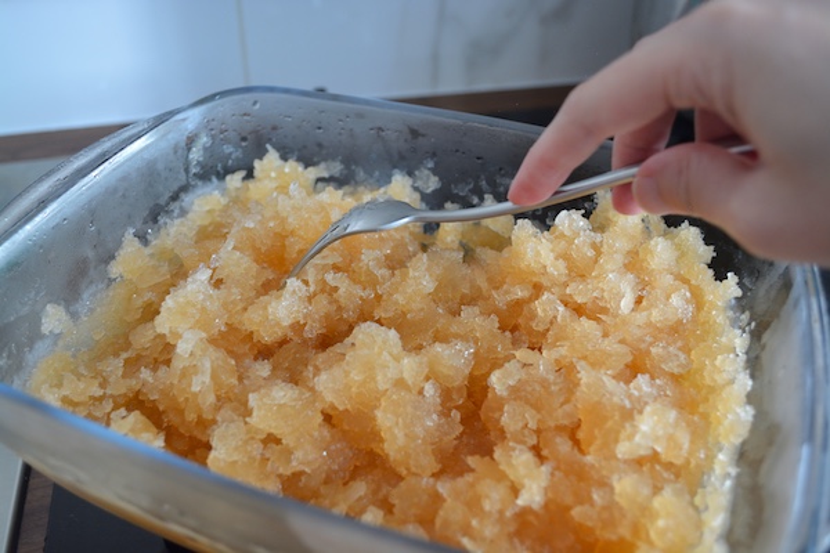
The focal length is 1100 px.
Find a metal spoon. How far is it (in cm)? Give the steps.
Location: (411, 214)
Opposite edges: (287, 277), (751, 148)
Size in pixels = √((751 - 287)² + (277 - 148)²) = 482 px
True size ≈ 17.0 cm
Distance from the camera = focal length × true size / size in pixels = 1100 × 17.0 / 482 = 38.8 cm
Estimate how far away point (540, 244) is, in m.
0.391
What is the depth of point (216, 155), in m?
0.451
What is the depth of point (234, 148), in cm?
45.4
